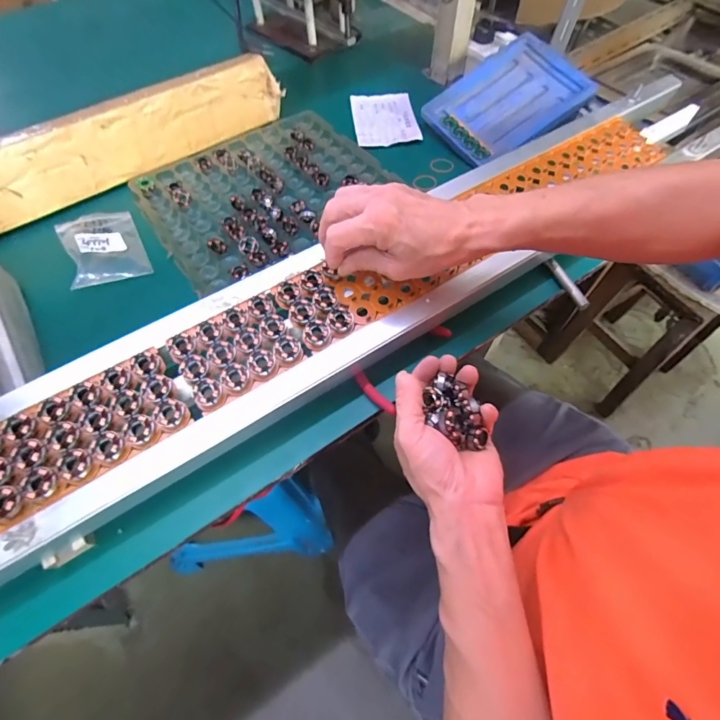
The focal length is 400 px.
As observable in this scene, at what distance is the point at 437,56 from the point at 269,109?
0.31 meters

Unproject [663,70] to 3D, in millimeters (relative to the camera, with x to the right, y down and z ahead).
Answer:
(659, -630, 872)

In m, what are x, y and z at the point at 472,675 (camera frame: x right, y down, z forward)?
(0.076, 0.213, 0.271)

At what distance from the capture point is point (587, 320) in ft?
3.44

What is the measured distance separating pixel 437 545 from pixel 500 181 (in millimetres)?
403

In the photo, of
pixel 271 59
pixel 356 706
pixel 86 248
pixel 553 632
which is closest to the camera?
pixel 553 632

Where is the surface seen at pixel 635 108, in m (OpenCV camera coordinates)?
(0.363, -0.331, 0.529)

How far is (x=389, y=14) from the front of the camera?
0.82 meters

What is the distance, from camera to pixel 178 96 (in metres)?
0.55

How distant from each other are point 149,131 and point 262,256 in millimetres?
263

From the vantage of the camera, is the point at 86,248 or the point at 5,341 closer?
the point at 5,341

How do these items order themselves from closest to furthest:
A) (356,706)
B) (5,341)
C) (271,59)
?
(5,341) < (271,59) < (356,706)

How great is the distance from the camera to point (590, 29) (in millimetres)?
1078

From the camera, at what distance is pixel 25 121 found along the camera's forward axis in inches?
28.19

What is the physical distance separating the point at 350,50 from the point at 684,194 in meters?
0.67

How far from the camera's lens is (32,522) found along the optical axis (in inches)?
11.63

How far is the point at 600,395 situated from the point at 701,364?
327 mm

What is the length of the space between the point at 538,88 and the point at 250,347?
1.920 feet

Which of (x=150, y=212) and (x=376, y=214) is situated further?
(x=150, y=212)

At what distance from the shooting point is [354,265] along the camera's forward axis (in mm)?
380

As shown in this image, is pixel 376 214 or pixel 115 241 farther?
pixel 115 241

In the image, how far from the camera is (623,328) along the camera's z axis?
1.29m

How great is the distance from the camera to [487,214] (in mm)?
335
